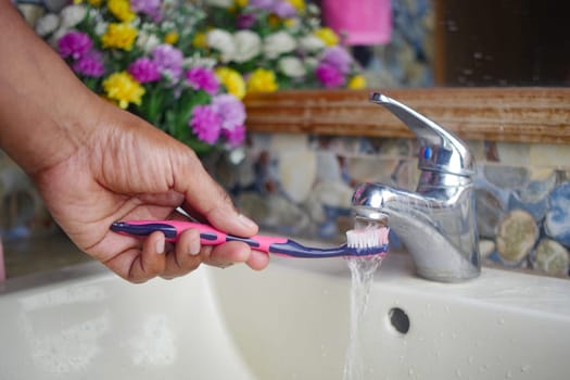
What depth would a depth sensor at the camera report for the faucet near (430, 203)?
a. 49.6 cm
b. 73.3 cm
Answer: b. 73.3 cm
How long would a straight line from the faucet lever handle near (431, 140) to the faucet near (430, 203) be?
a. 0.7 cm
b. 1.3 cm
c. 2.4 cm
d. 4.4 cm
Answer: d. 4.4 cm
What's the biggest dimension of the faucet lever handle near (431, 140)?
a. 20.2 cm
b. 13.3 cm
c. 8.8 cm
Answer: c. 8.8 cm
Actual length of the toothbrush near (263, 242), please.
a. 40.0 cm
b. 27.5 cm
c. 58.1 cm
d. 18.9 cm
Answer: d. 18.9 cm
